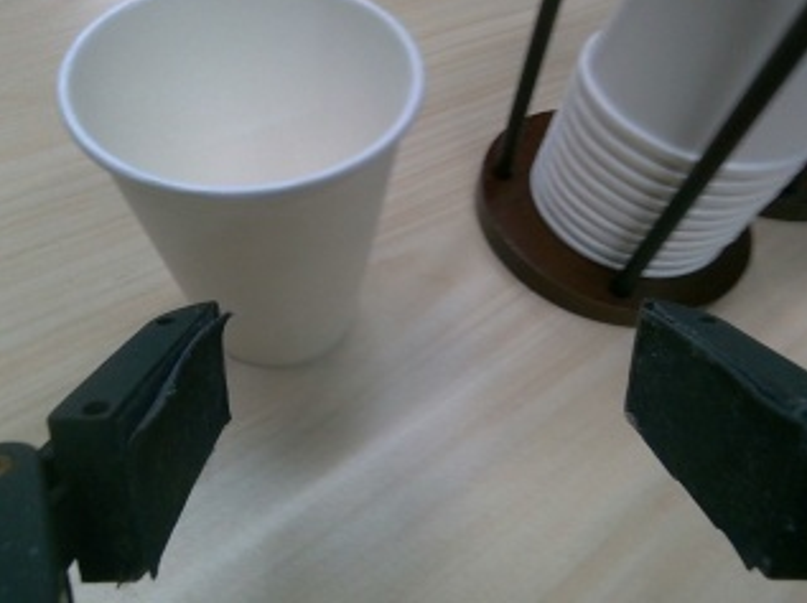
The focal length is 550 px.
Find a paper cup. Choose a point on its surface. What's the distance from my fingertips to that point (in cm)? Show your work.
Where the fingertips would meet: pixel (421, 334), depth: about 11.4 cm
Paper cup: pixel (243, 156), depth: about 16.5 cm
Ahead = object depth - fingertip depth = 16.5 - 11.4 = 5.1 cm
Right of the fingertips: about -4.9 cm
Down from the fingertips: about -5.0 cm
Total distance = sqrt(ahead^2 + right^2 + down^2) = sqrt(5.1^2 + (-4.9)^2 + (-5.0)^2) = 8.7 cm
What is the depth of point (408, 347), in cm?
18.5
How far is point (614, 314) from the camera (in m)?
0.19
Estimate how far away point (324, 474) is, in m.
0.16
